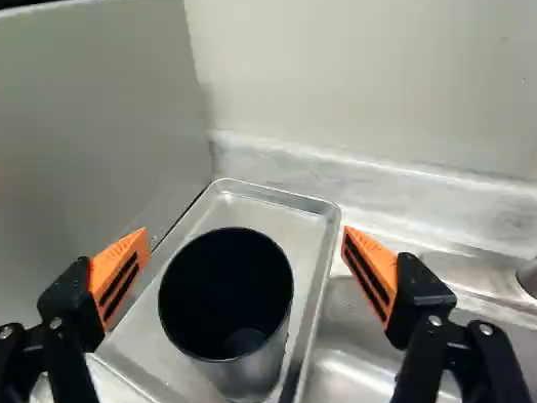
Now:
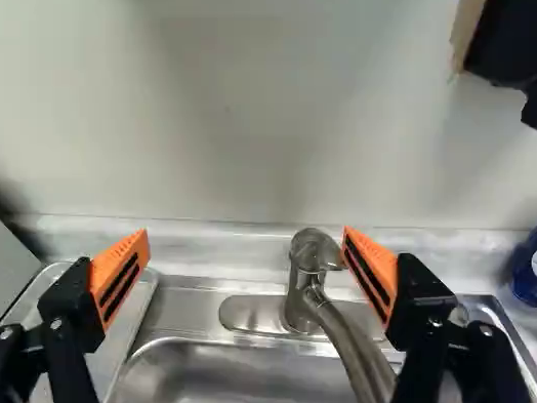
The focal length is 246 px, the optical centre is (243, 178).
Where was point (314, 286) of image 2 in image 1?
out of view
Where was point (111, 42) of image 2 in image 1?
out of view
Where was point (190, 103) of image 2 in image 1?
out of view
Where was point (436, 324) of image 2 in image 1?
on the gripper
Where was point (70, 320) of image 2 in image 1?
on the gripper
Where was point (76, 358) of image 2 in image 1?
on the gripper
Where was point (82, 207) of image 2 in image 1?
[266, 125]
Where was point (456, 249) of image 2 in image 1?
out of view
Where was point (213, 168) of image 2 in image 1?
[470, 86]
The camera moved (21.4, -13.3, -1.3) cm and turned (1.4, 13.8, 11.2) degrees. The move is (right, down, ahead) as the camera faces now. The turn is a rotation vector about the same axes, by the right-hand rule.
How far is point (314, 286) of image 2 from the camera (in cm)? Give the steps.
Match in image 1: out of view, so can't triangulate
Depth by eye ≈ 28.9 cm
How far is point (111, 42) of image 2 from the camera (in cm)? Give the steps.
Match in image 1: out of view, so can't triangulate
Depth by eye ≈ 26.7 cm
